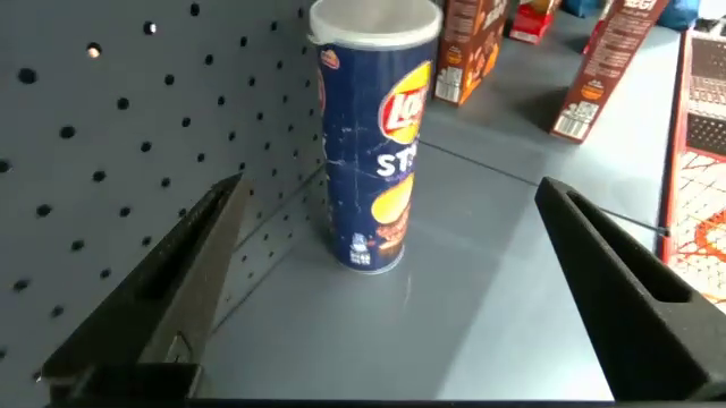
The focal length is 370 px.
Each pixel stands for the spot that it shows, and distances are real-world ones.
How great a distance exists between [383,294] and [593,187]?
269 millimetres

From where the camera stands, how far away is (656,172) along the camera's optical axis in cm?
41.6

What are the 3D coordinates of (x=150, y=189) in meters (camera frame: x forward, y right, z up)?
(0.183, -0.103, 0.012)

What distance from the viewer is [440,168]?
0.41 m

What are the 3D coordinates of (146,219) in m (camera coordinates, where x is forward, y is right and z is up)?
(0.190, -0.109, -0.003)

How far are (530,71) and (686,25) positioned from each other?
38.1 centimetres

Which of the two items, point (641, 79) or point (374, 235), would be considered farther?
point (641, 79)

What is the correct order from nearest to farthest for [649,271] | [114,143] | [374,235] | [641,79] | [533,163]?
1. [649,271]
2. [114,143]
3. [374,235]
4. [533,163]
5. [641,79]

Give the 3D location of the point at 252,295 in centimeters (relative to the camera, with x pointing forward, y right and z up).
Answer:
(29.3, -8.4, -6.4)

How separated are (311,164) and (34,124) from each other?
0.632 feet

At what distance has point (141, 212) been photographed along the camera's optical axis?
0.18 m

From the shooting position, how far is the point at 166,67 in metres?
0.16

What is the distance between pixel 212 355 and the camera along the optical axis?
0.855 ft

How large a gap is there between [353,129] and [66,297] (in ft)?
0.54

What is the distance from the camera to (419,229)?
0.35m

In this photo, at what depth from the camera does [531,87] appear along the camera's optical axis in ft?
1.74

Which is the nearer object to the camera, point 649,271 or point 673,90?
point 649,271

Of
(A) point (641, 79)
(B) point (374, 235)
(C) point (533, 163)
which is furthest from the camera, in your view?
(A) point (641, 79)

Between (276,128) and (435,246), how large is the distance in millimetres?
174

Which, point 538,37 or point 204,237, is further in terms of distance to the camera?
point 538,37

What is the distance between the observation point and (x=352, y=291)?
0.978 ft

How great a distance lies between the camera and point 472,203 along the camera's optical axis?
375 millimetres

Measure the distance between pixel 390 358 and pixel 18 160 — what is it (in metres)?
0.23
